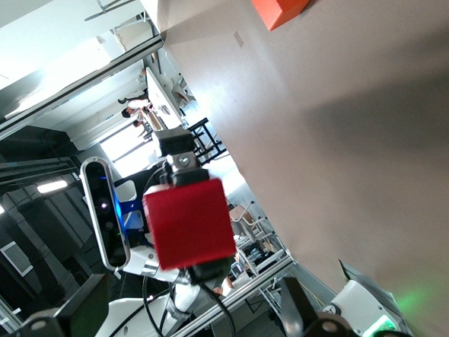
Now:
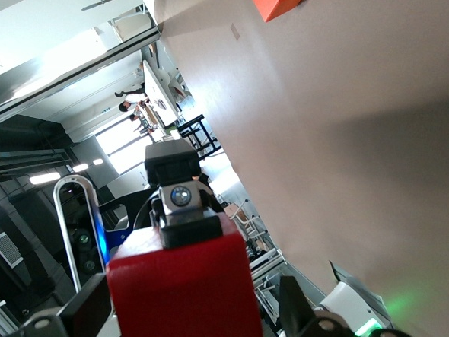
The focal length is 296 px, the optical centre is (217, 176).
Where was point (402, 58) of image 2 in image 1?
[403, 62]
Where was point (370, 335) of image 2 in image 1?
on the gripper
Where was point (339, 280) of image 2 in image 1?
[348, 278]
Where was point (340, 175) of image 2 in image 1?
[347, 174]
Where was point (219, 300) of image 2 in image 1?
moved
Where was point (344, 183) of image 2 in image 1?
[351, 182]
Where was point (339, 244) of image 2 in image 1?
[347, 242]
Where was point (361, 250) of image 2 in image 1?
[370, 248]
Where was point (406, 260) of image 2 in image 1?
[414, 256]
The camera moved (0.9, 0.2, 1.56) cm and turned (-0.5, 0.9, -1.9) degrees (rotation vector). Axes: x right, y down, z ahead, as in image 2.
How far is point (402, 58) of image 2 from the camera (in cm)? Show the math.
Match in image 1: (403, 62)
Lens distortion: small
Corrected for the turn = (403, 62) rotated by (0.5, -0.9, 1.9) degrees = (401, 66)
Shift in y = 66 − 58 = 8 px, too small to triangulate
Depth by eye ≈ 28.6 cm
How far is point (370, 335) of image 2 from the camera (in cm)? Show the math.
Match in image 1: it moves with the camera, so can't triangulate
Depth by eye ≈ 10.2 cm
